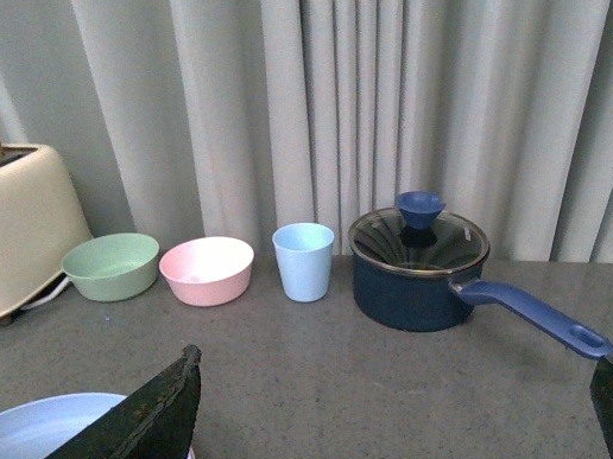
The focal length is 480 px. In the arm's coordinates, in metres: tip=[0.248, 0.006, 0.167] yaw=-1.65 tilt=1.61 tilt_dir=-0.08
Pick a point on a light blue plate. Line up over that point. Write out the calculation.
Light blue plate: pixel (32, 447)
Going straight down, the gripper lands: below the picture
Offset right in the picture ≈ -0.277 m
Offset up in the picture ≈ 0.191 m
Picture right, in the arm's axes = (cos(yaw), sin(yaw)) = (cos(-1.65), sin(-1.65)) = (-0.079, -0.997)
Picture up, in the arm's axes = (-sin(yaw), cos(yaw)) = (0.997, -0.079)
Move = offset right × picture right + offset up × picture up = -0.277 × (-0.079, -0.997) + 0.191 × (0.997, -0.079) = (0.212, 0.261) m
Target = tip + move = (0.248, 0.006) + (0.212, 0.261) = (0.460, 0.267) m
Distance to move = √(0.212² + 0.261²) = 0.336 m
Lined up already (within 0.02 m)? 0.336 ≥ 0.02, so no
